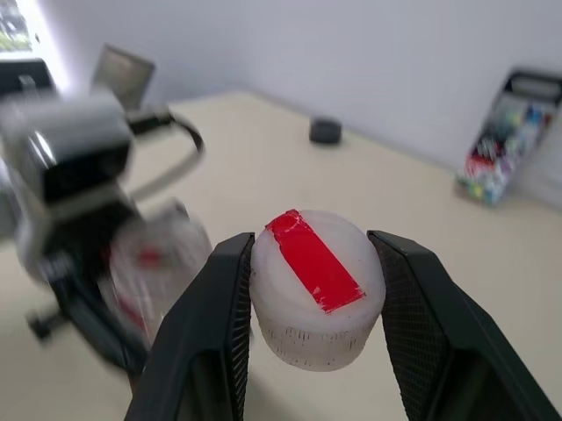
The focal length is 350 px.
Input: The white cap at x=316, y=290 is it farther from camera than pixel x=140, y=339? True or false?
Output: False.
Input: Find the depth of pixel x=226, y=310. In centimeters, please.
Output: 6.4cm.
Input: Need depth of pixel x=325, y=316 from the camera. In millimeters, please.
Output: 76mm.
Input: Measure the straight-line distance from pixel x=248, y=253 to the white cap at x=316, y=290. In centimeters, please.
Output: 1.9cm.
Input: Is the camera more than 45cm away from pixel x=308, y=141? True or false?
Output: True.
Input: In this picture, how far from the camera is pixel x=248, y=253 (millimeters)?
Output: 86mm.
